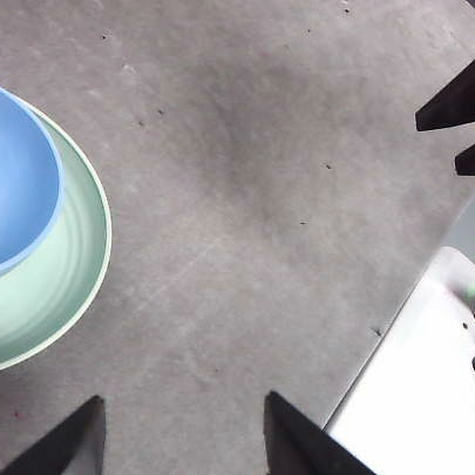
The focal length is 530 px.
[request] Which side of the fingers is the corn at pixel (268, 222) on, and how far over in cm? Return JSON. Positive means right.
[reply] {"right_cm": null}
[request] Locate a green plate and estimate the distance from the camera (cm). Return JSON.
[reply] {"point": [55, 293], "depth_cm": 30.0}
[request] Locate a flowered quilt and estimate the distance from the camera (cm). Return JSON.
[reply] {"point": null, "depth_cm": null}
